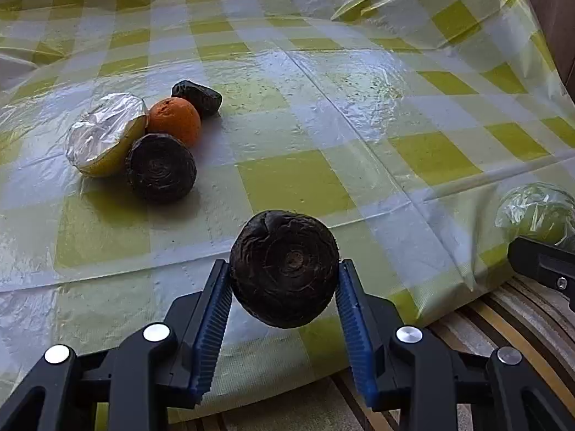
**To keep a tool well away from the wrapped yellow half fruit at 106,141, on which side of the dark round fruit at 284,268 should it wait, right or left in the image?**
Right.

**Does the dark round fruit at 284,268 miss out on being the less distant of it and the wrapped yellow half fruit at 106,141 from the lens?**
No.

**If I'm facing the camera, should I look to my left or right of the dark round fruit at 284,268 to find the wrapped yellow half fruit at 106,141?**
Right.

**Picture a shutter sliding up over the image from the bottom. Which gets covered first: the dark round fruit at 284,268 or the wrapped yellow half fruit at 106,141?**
The dark round fruit.

